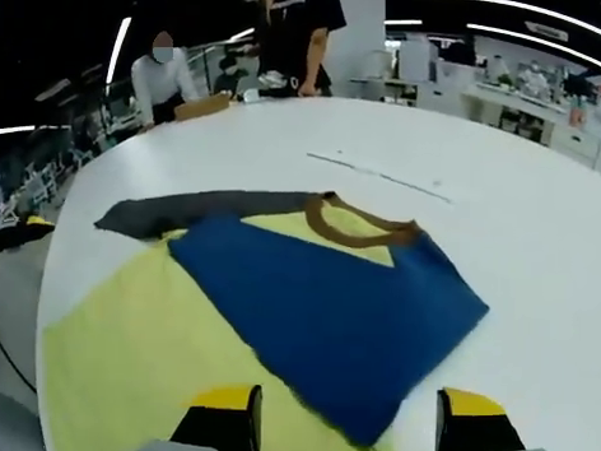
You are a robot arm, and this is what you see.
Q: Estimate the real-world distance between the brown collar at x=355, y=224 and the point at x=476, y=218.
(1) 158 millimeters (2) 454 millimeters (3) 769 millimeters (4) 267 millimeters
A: (1) 158 millimeters
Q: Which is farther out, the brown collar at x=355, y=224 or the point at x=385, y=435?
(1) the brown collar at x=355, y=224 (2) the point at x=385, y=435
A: (1) the brown collar at x=355, y=224
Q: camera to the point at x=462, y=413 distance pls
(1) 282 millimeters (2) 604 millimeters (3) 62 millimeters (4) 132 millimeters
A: (3) 62 millimeters
